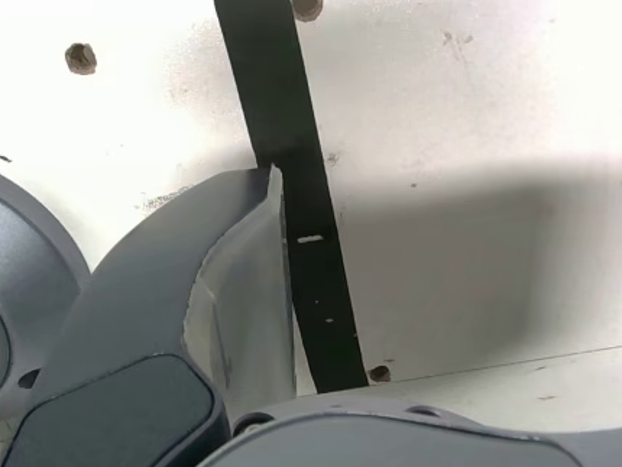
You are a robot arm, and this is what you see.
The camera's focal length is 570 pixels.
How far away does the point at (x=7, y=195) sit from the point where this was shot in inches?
6.5

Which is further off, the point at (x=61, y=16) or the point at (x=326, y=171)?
point at (x=326, y=171)

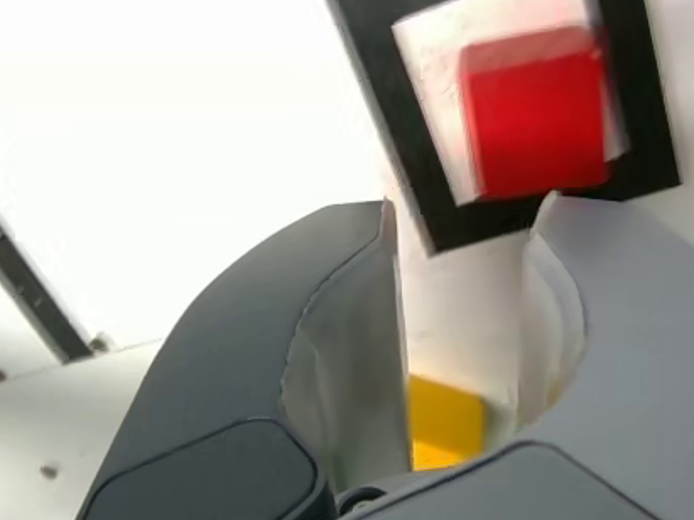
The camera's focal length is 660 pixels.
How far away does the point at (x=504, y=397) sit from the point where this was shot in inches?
11.5

